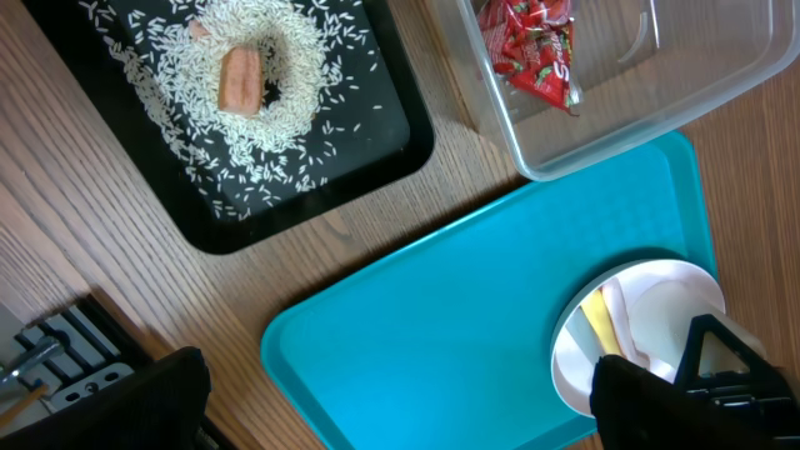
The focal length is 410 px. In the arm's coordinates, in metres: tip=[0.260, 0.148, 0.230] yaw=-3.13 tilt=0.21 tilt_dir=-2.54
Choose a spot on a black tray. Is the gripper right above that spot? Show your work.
Black tray: pixel (370, 164)
Spot straight below the gripper: (348, 168)
Gap right in the image ≈ 0.017 m
Gap up in the image ≈ 0.003 m
Image right, in the arm's axes = (cos(yaw), sin(yaw)) = (cos(-3.13), sin(-3.13)) = (-1.000, -0.012)
Image up, in the arm's axes = (-sin(yaw), cos(yaw)) = (0.012, -1.000)
Move = gap right * image right + gap up * image up = 0.017 * (-1.000, -0.012) + 0.003 * (0.012, -1.000) = (-0.017, -0.003) m
Target = tip + move = (0.260, 0.148) + (-0.017, -0.003) = (0.243, 0.145) m
Distance to move = sqrt((-0.017)^2 + (-0.003)^2) = 0.017 m
Lined up (within 0.02 m)? 0.017 < 0.02, so yes
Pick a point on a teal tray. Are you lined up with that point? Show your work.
Teal tray: pixel (406, 356)
Spot straight below the gripper: (348, 168)
Gap right in the image ≈ 0.048 m
Gap up in the image ≈ -0.182 m
Image right, in the arm's axes = (cos(yaw), sin(yaw)) = (cos(-3.13), sin(-3.13)) = (-1.000, -0.012)
Image up, in the arm's axes = (-sin(yaw), cos(yaw)) = (0.012, -1.000)
Move = gap right * image right + gap up * image up = 0.048 * (-1.000, -0.012) + (-0.182) * (0.012, -1.000) = (-0.050, 0.181) m
Target = tip + move = (0.260, 0.148) + (-0.050, 0.181) = (0.210, 0.329) m
Distance to move = sqrt((-0.050)^2 + 0.181^2) = 0.188 m
Lined up (within 0.02 m)? 0.188 >= 0.02, so no
